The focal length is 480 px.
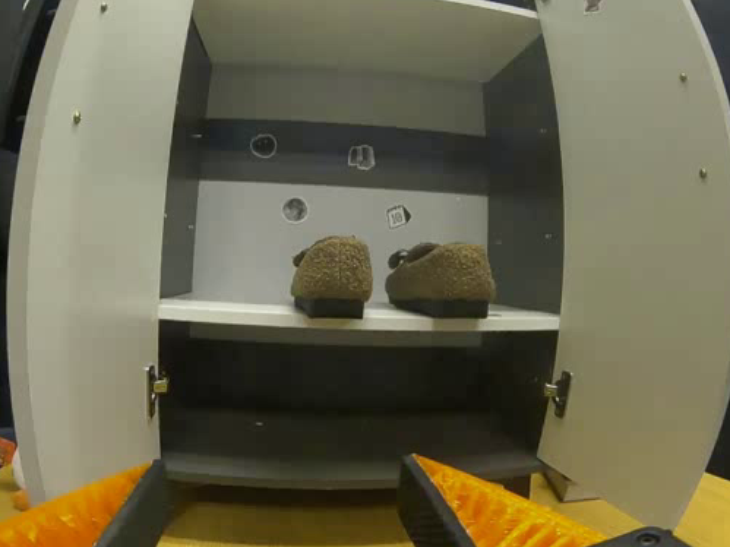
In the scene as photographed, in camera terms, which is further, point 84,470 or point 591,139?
point 591,139

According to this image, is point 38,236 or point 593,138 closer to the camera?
point 38,236

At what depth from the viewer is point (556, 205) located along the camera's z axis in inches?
21.43

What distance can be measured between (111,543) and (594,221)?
1.639ft

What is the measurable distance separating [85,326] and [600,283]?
47.1 centimetres

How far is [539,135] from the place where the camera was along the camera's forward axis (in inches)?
22.85

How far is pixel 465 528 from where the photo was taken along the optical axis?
107 mm

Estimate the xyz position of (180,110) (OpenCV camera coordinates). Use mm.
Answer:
(-234, -241, 537)

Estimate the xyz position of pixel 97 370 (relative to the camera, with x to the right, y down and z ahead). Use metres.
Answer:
(-0.203, 0.088, 0.310)

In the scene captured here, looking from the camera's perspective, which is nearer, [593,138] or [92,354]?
[92,354]

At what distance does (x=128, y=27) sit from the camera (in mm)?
294

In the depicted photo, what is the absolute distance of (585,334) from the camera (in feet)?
1.519

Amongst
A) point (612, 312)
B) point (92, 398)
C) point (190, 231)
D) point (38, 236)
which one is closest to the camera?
point (38, 236)

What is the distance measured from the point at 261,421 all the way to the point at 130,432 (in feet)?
0.871

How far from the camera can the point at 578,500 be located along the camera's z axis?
1.900ft

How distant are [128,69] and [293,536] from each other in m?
0.600

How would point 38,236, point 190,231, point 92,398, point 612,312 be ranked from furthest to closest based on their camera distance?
point 190,231 → point 612,312 → point 92,398 → point 38,236

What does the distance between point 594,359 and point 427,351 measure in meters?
0.329

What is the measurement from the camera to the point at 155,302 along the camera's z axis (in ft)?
1.514

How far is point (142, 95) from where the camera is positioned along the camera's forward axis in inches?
14.24

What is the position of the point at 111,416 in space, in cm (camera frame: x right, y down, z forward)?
(-21.0, 14.1, 33.8)

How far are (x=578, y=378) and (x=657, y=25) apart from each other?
0.411 metres

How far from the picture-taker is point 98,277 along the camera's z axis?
311 mm
